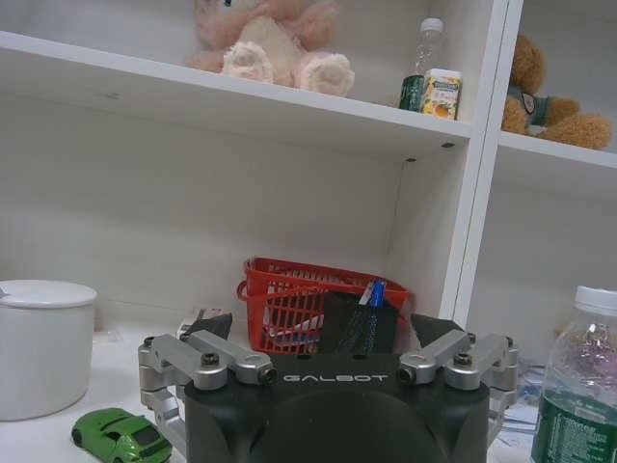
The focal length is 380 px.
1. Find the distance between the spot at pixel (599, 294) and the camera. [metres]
Roughly 0.291 metres.
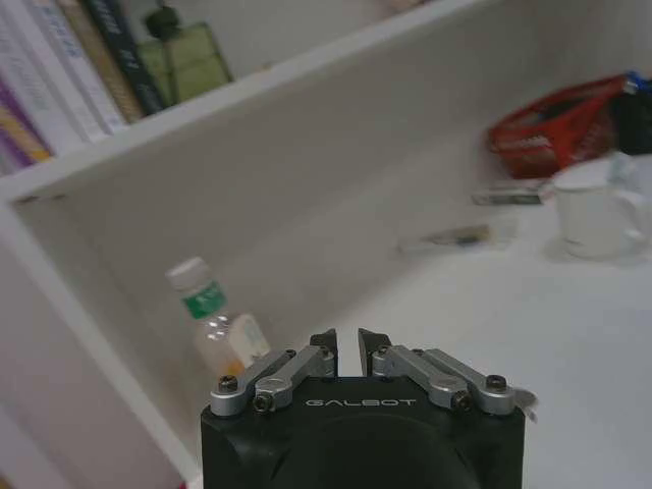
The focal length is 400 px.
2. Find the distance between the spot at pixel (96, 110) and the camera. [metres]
Roughly 0.390 metres.
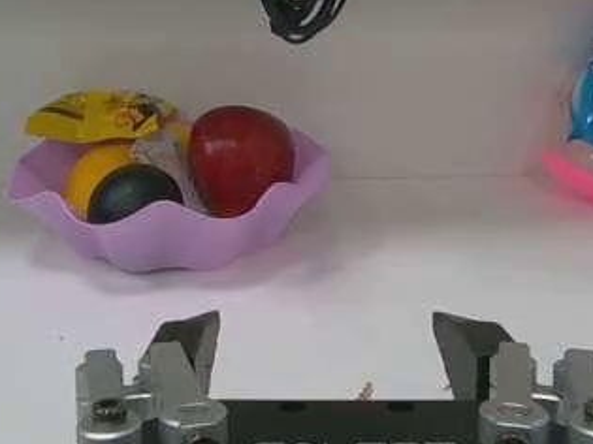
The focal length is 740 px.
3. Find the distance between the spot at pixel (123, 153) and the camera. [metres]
Roughly 0.504 metres.
